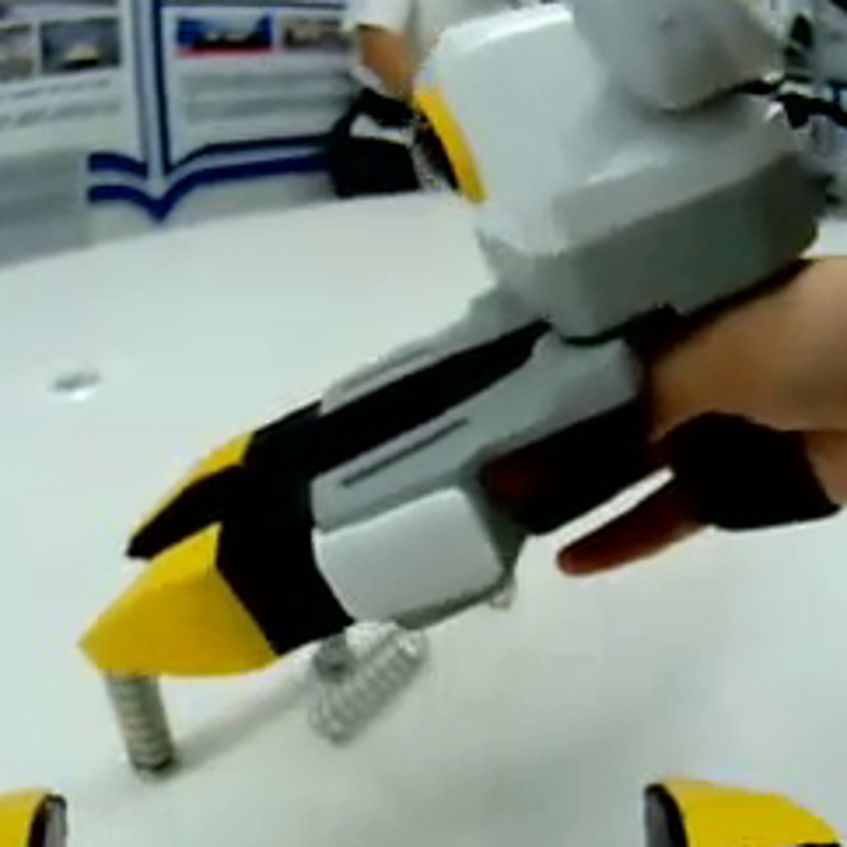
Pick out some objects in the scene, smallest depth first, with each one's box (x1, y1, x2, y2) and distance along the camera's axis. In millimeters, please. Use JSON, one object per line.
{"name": "metal spring", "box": [105, 676, 178, 774], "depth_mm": 201}
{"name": "metal spring", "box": [308, 626, 427, 746], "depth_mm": 249}

